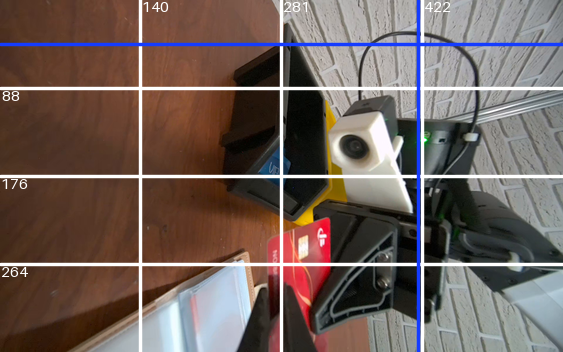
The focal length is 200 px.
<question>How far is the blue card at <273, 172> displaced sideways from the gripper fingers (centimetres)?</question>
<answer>0.1 centimeters left, more or less.</answer>
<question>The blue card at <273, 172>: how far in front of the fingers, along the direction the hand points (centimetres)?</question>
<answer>About 17.3 centimeters.</answer>
